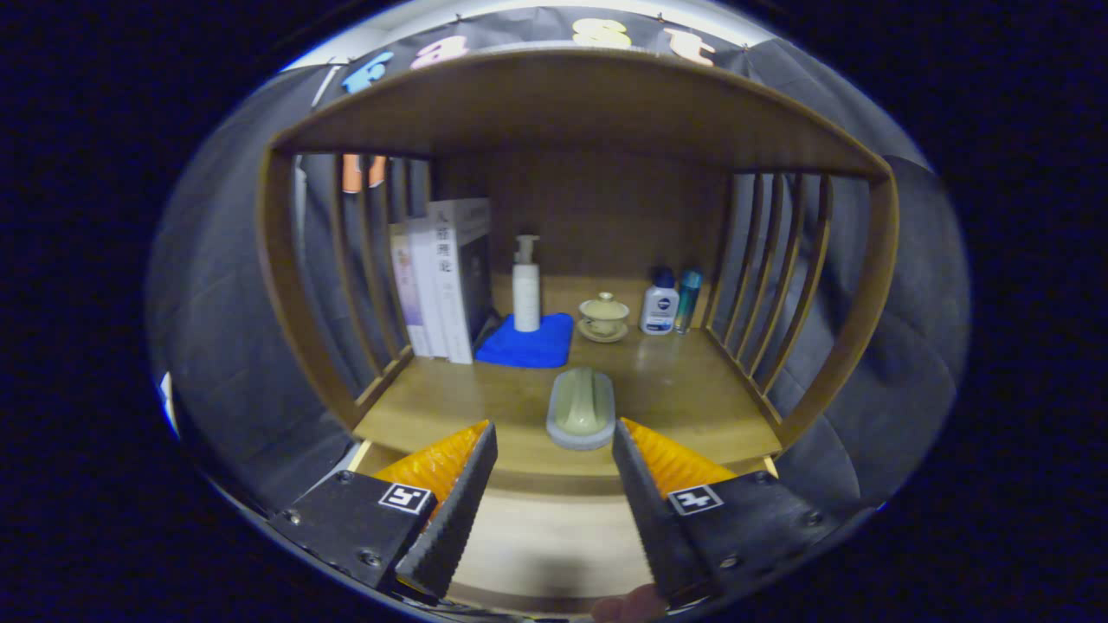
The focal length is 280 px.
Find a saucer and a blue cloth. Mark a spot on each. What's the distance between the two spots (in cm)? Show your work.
Saucer: pixel (617, 336), depth ~ 46.2 cm
Blue cloth: pixel (537, 349), depth ~ 41.0 cm
Difference in the image plane ~ 13.2 cm
Depth difference = 46.2 - 41.0 = 5.2 cm
Distance = sqrt(difference in the image plane**2 + depth difference**2) = sqrt(13.2**2 + 5.2**2) = 14.2 cm
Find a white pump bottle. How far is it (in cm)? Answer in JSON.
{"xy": [525, 271], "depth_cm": 44.3}
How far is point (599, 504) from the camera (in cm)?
28.5
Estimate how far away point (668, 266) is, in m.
0.476
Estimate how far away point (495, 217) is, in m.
0.445
